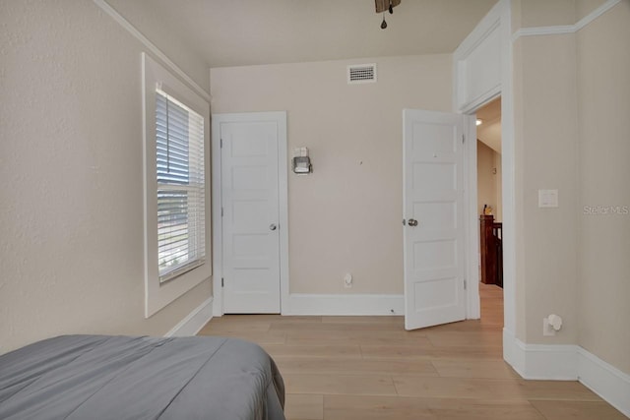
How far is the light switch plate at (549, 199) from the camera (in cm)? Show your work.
Opposite edges: (538, 198), (558, 198)
Physical size ≈ 13.9 cm
Size in pixels = 558 − 538 = 20 px
Focal length ≈ 270 px
Depth = focal length × physical size / size in pixels = 270 × 13.9 / 20 = 187.7 cm
